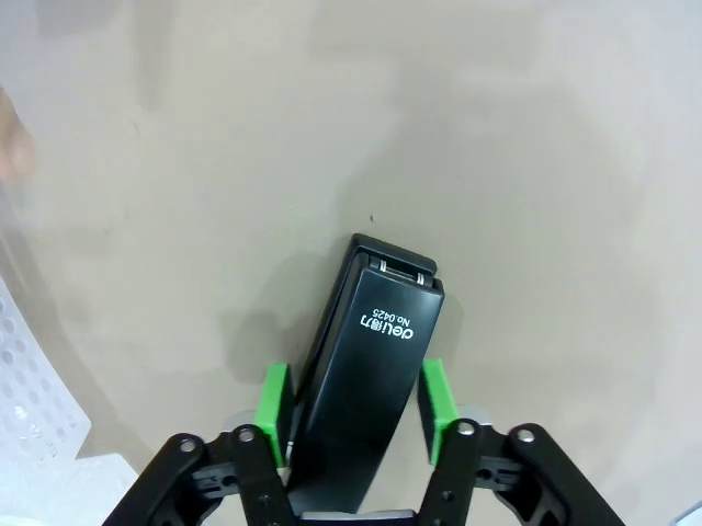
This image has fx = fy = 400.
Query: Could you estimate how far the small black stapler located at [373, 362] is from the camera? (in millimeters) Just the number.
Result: 116
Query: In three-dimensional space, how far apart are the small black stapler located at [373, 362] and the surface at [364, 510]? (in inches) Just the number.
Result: 5.4
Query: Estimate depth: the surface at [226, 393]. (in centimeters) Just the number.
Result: 16.8
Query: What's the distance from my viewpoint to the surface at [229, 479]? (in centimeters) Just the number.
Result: 9.4
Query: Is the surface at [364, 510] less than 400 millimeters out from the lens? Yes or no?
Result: Yes
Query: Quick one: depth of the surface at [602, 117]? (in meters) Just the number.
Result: 0.124
